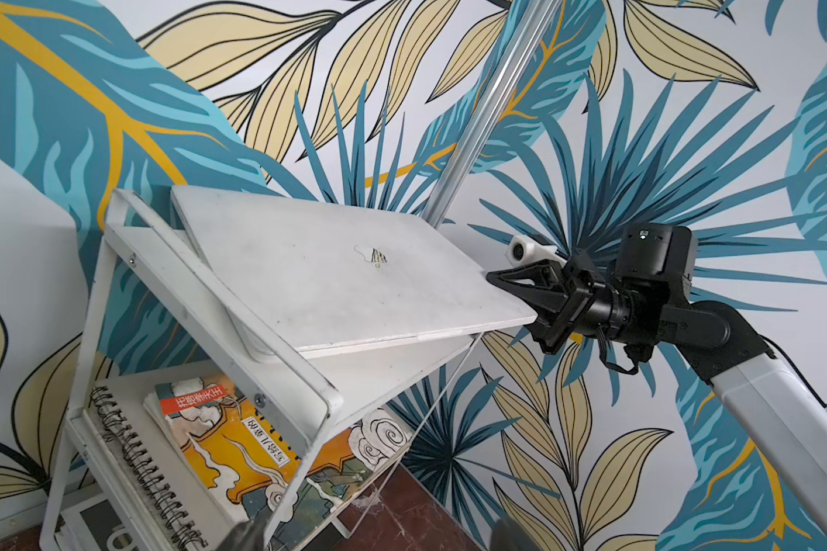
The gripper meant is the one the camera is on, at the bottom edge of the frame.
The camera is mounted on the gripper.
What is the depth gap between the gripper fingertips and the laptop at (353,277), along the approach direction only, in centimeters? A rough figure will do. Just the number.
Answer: 23
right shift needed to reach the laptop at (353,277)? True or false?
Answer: False
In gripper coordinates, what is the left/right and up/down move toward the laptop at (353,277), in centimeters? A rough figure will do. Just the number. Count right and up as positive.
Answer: [-2, -3]
